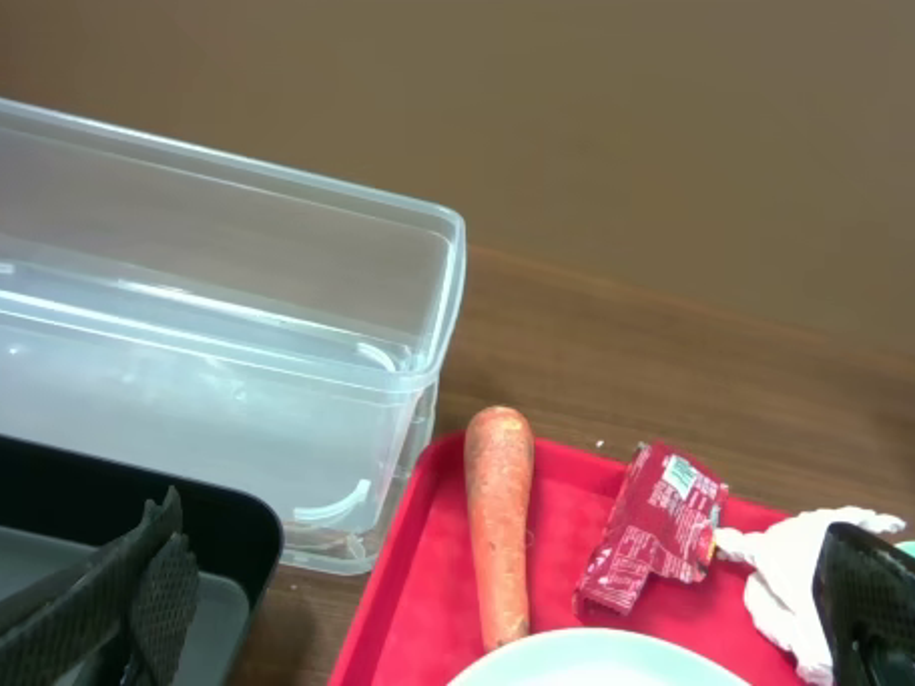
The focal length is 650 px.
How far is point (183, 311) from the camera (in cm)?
40.9
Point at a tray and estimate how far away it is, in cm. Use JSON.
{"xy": [412, 644], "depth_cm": 26.0}
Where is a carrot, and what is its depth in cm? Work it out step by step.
Pixel: (500, 442)
Opposite edges: (470, 529), (524, 529)
Span in pixels = 524 − 470 = 54 px
Physical span ≈ 2.5 cm
Depth = focal length × physical span ÷ span in pixels = 650 × 2.5 ÷ 54 = 30.1 cm
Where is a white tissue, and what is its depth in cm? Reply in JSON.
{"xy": [781, 552], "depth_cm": 31.5}
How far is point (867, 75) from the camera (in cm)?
53.1
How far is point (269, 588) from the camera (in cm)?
26.7
